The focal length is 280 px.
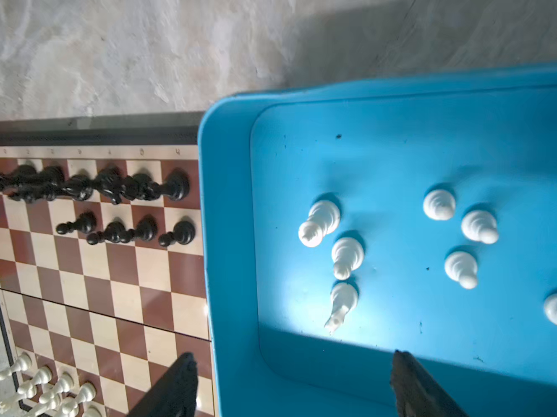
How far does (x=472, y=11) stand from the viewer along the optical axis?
13.5 cm

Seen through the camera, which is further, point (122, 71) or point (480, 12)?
point (122, 71)

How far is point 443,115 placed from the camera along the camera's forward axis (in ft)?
0.48

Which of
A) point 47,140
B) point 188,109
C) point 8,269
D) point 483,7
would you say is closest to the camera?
point 483,7

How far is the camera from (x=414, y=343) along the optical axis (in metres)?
0.17

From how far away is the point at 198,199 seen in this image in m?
0.20

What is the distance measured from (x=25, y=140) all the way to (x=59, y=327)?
163 mm

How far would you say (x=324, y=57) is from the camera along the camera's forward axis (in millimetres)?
165

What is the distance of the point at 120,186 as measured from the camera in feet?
0.63

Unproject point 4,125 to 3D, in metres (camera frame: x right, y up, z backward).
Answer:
(-0.258, 0.073, -0.282)

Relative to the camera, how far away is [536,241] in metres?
0.14

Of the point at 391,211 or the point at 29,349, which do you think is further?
the point at 29,349

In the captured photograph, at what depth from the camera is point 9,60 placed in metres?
0.26

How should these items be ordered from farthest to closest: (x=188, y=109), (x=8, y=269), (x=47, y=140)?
(x=8, y=269)
(x=47, y=140)
(x=188, y=109)

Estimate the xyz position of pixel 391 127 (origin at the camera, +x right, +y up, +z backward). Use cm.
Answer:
(6.4, 4.2, -15.5)

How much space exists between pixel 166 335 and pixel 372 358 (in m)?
0.16

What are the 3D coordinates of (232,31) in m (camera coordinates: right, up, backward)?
(-0.029, 0.107, -0.183)

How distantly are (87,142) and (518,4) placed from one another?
0.919 feet

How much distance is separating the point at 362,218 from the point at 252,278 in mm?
84

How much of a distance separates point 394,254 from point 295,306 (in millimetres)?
76

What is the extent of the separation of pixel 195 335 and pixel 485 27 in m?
0.26

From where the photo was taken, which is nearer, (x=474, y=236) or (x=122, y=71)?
(x=474, y=236)

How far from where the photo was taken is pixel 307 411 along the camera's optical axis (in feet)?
0.61
